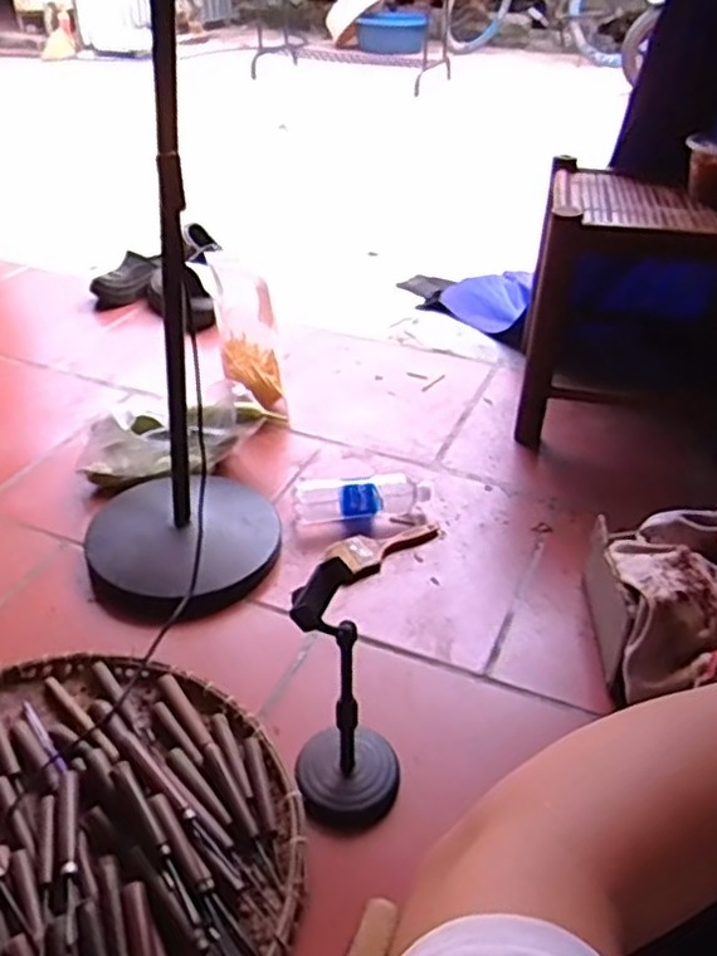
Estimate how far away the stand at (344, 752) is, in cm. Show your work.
Edges: (316, 566), (375, 822)
Real size across the line of sight ≈ 25.4 cm
Size in the image = √((375 − 316)² + (822 − 566)²) = 263 px
Focal length ≈ 800 px
Distance from the camera = focal length × real size / size in the image = 800 × 25.4 / 263 = 77.3 cm
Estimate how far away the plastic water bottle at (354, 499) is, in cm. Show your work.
Edges: (293, 501), (431, 495)
Real size across the line of sight ≈ 20.9 cm
Size in the image = √((431 − 293)² + (501 − 495)²) = 138 px
Distance from the camera = focal length × real size / size in the image = 800 × 20.9 / 138 = 121.2 cm
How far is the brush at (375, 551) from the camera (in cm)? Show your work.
Edges: (343, 565), (437, 523)
Real size across the line of sight ≈ 14.9 cm
Size in the image = √((437 − 343)² + (565 − 523)²) = 103 px
Distance from the camera = focal length × real size / size in the image = 800 × 14.9 / 103 = 115.7 cm
